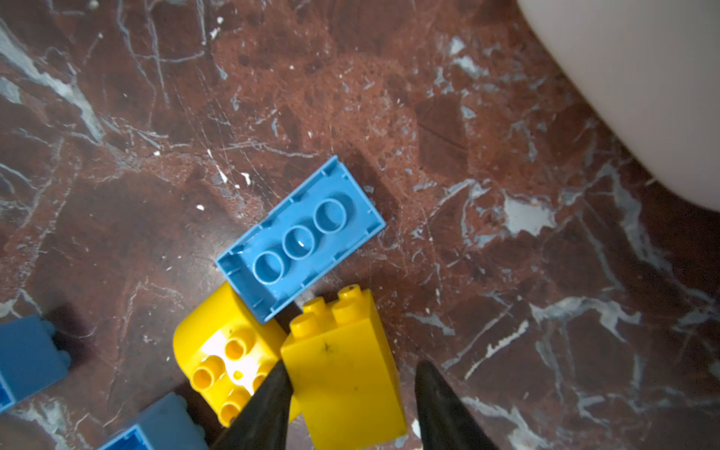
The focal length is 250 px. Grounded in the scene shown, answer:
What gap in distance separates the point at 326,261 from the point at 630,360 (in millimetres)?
132

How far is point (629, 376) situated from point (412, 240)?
104 millimetres

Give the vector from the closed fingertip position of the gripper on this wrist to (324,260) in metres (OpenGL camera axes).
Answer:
(-0.010, 0.037, -0.008)

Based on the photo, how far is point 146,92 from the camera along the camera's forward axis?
0.115 meters

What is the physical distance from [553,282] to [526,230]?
0.024m

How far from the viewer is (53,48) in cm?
11.8

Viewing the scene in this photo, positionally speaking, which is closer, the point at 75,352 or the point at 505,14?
the point at 505,14

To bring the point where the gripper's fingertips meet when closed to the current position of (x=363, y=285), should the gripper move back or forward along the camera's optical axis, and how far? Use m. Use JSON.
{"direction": "forward", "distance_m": 0.018}

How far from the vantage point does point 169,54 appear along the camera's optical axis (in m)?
0.113

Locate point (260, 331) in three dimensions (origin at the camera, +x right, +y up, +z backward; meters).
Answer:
(-0.037, -0.040, -0.104)

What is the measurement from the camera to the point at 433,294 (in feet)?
0.361

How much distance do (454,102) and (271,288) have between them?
0.105 meters

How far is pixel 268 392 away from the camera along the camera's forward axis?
7.4cm

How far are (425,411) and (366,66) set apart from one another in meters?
0.123

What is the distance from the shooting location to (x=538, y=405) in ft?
0.358

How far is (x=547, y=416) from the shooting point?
10.9 centimetres

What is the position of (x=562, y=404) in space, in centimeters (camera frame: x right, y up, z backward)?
(9.1, -7.1, -10.8)

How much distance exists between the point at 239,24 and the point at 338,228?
94 millimetres

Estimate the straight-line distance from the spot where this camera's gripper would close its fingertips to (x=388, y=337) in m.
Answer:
0.026

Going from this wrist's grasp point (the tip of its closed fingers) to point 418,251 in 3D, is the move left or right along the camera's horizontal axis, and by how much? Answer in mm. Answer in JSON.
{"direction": "right", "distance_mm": 30}

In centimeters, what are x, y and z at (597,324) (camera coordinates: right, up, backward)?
(10.3, -3.8, -10.5)

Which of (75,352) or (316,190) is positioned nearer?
(316,190)

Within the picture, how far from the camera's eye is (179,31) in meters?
0.112

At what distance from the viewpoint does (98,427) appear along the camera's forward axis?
129mm
